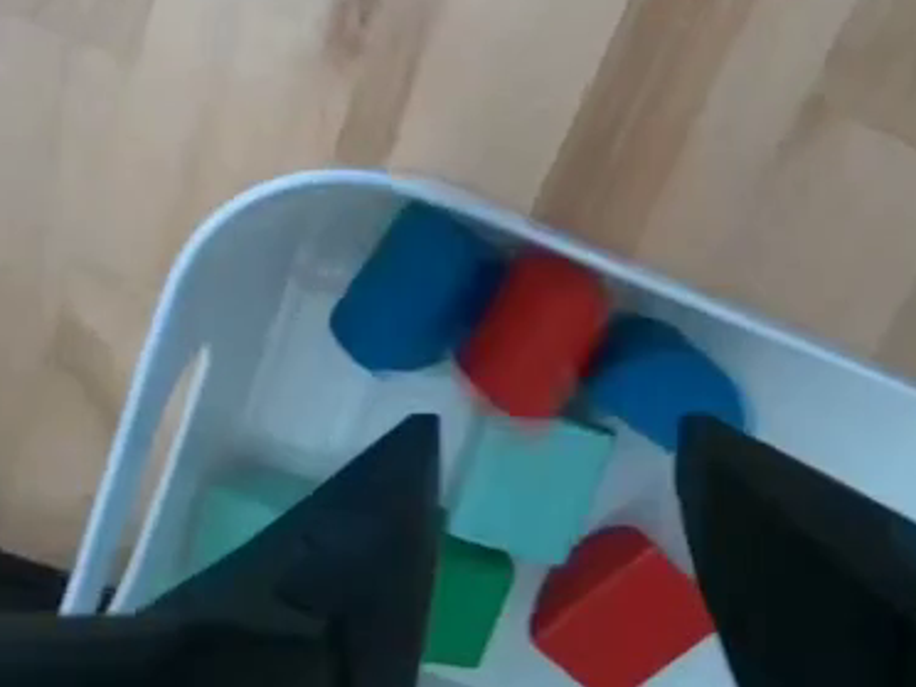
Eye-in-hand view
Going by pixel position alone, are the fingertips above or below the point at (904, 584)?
In the frame, the fingertips are above the point at (904, 584).
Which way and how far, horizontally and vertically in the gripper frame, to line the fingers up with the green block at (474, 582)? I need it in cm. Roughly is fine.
Go 1 centimeter left and 7 centimeters down.
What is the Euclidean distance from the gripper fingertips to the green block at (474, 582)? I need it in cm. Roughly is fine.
Approximately 9 centimeters.
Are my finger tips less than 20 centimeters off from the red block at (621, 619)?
yes
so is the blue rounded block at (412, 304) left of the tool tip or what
yes
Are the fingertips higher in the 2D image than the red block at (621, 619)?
Yes.
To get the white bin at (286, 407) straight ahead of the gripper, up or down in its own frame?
For pointing at the white bin at (286, 407), the required vertical shift in the gripper frame is down.
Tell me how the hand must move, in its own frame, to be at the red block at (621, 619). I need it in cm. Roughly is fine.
Move the gripper 2 centimeters right, 8 centimeters down and 6 centimeters forward.
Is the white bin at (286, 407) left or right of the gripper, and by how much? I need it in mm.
57 millimeters left, more or less.
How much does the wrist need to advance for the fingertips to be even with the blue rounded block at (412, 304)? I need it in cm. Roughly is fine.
Close to 6 centimeters.
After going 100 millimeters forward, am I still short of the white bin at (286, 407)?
no
